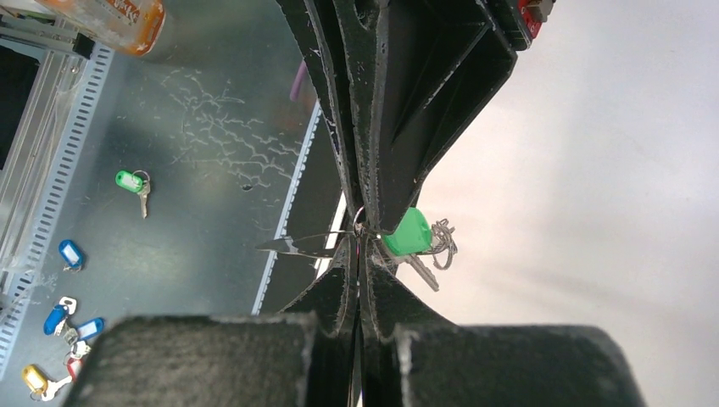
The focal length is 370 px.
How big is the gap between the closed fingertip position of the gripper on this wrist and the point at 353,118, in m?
0.06

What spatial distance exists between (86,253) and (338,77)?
1.886ft

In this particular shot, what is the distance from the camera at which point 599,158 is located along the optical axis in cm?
42.9

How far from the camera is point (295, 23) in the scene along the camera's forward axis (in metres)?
0.12

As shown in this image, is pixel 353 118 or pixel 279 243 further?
pixel 279 243

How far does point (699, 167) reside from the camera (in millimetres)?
411

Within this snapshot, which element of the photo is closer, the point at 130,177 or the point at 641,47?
the point at 641,47

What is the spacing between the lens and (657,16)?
17.11 inches

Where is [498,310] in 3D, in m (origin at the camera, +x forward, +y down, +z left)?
(0.430, 0.126, -0.160)

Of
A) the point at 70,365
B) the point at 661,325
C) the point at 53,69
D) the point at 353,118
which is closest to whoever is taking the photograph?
the point at 353,118

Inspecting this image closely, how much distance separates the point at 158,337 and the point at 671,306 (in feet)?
1.73

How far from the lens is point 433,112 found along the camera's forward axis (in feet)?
0.43

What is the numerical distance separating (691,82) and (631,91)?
64 mm

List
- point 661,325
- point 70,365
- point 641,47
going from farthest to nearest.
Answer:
point 70,365 → point 641,47 → point 661,325

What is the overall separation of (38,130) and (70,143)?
0.06 meters

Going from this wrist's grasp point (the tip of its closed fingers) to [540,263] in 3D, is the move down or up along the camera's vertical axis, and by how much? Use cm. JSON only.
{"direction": "down", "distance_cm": 5.3}

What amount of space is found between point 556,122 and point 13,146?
2.573 ft

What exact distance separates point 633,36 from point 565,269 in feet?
0.96

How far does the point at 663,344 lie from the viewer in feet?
1.31

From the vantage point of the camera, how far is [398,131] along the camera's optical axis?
0.12 metres

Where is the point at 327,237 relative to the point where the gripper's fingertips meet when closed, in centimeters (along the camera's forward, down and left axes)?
(31.7, 2.7, 4.3)

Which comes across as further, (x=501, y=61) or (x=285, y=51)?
(x=285, y=51)

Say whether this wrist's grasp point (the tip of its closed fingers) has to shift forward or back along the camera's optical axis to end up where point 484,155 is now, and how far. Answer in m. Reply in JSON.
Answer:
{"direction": "forward", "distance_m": 0.302}

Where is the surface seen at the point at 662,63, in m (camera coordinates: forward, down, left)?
(0.428, -0.166, -0.355)

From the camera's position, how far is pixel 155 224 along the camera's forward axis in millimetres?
507

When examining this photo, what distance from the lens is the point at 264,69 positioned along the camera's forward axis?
0.50 metres

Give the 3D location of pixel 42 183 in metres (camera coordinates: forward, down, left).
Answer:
(0.546, -0.030, 0.483)
